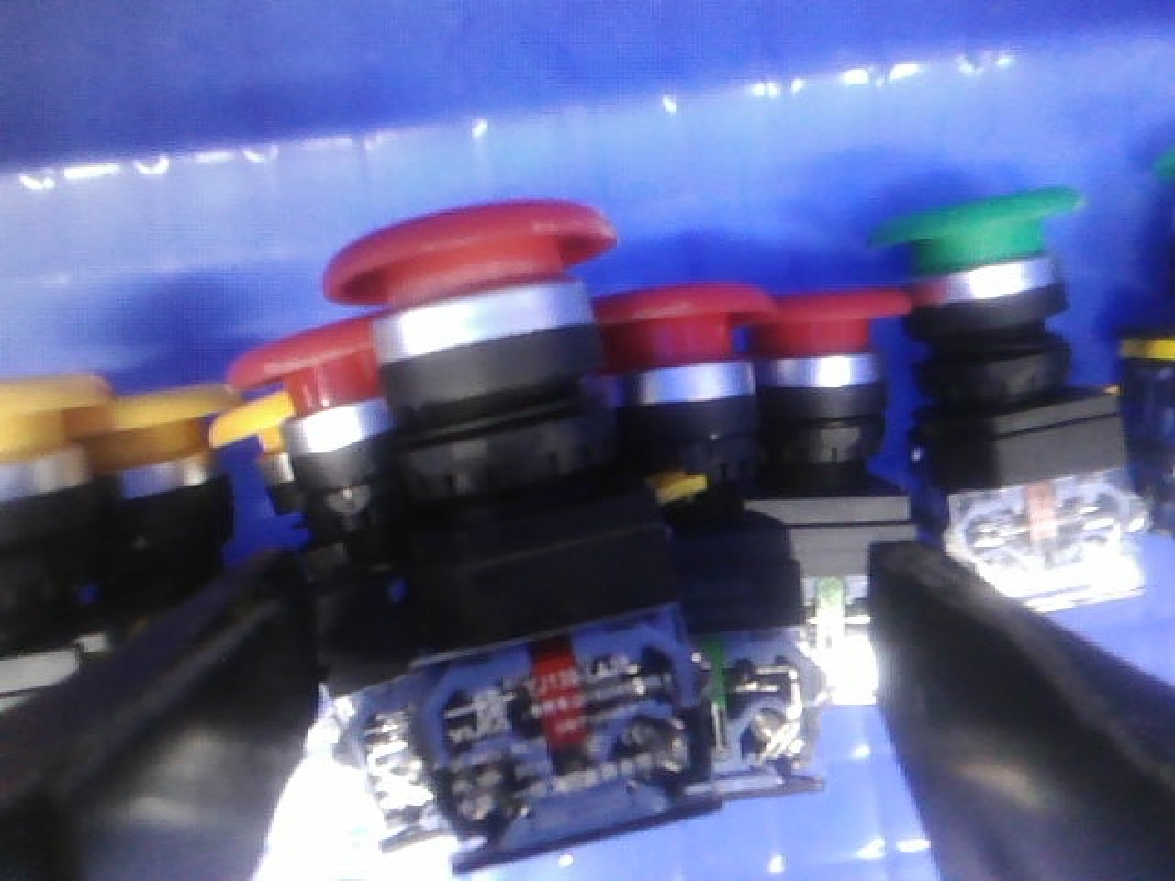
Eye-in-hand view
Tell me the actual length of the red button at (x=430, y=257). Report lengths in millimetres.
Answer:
36
